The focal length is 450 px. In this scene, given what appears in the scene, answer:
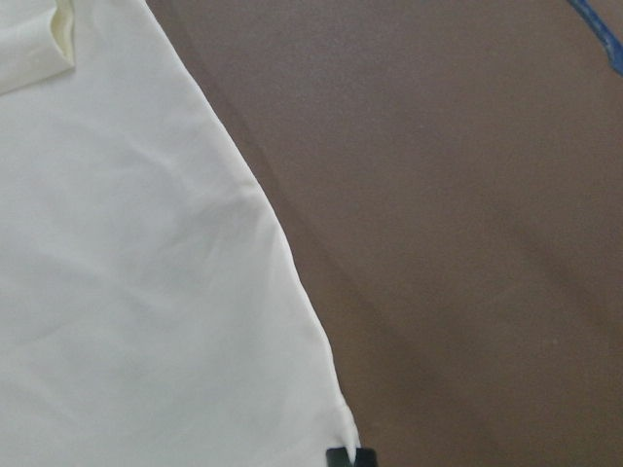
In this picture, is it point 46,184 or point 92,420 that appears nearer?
point 92,420

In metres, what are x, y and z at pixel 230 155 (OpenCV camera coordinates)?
(-0.037, -0.035, 0.202)

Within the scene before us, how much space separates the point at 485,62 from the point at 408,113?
0.041m

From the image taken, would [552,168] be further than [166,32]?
No

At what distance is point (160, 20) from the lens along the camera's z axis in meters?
0.234

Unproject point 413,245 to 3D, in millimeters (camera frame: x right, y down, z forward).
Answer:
(42, 6, 189)

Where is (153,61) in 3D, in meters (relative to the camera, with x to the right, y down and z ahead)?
(-0.079, -0.084, 0.222)

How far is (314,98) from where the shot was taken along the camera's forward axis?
0.211 m

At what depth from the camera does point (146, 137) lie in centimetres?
21.4

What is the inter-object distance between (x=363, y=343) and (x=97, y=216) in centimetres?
13.5

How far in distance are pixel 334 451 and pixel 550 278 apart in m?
0.107

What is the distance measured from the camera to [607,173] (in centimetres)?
18.4

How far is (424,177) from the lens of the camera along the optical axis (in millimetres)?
195

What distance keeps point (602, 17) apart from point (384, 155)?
0.373 ft

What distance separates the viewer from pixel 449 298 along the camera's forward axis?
0.599 feet

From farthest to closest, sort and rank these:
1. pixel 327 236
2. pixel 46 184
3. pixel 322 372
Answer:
pixel 46 184, pixel 327 236, pixel 322 372

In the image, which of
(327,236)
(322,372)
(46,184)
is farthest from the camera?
(46,184)

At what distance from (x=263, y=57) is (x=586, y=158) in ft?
0.498

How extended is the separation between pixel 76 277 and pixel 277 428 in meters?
0.114

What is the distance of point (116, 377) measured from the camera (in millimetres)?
194

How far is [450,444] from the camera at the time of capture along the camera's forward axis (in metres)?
0.171

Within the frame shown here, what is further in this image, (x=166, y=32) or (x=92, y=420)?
(x=166, y=32)

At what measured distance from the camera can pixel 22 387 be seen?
199mm
